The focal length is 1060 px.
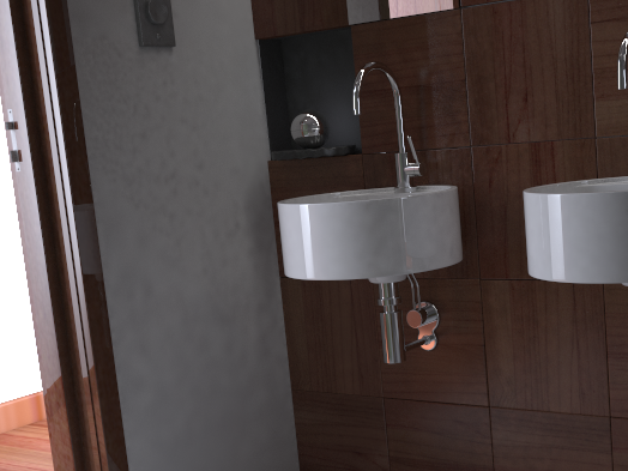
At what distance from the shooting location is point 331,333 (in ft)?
9.33

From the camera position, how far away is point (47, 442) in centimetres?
386

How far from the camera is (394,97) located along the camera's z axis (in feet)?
8.37

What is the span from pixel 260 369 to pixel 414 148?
76cm

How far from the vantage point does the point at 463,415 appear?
2.62 m

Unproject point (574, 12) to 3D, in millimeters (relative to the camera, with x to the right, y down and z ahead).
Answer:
(566, -483, 2307)

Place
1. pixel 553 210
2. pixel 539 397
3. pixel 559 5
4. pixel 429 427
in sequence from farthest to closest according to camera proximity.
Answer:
pixel 429 427, pixel 539 397, pixel 559 5, pixel 553 210

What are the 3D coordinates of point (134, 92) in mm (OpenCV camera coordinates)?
(-413, -329, 2536)

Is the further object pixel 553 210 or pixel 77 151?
pixel 77 151

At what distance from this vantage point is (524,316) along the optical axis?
8.12 feet

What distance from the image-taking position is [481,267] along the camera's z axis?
2531mm

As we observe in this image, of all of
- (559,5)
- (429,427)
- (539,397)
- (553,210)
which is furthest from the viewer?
(429,427)

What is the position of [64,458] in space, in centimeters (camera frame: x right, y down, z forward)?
(-58, 52, 248)

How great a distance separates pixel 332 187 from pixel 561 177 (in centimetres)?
65

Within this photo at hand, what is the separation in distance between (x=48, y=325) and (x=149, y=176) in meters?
0.42

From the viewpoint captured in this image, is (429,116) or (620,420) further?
(429,116)

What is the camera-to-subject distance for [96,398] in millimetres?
2431

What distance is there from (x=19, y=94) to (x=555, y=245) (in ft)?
3.97

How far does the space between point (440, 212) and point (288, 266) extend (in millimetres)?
365

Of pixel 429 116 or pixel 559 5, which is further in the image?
pixel 429 116

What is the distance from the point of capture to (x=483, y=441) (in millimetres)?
2591

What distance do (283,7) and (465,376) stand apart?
3.46 ft

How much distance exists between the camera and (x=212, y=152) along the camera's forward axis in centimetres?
273
